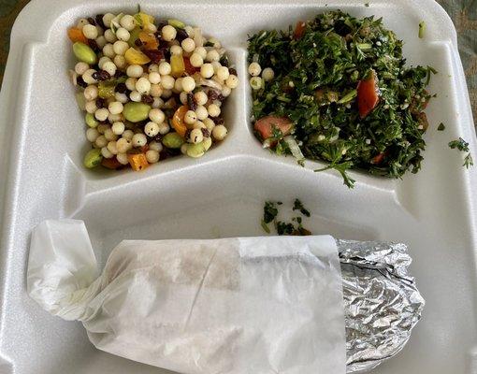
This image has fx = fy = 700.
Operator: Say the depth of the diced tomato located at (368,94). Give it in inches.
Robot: 13.4 in
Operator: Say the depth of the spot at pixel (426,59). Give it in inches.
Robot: 14.4 in
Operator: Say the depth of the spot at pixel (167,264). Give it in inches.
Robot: 12.5 in
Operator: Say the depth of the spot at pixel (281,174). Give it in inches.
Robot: 14.0 in
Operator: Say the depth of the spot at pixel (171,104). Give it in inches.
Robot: 14.0 in
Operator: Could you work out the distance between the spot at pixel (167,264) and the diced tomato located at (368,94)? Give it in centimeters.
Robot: 12.6 cm
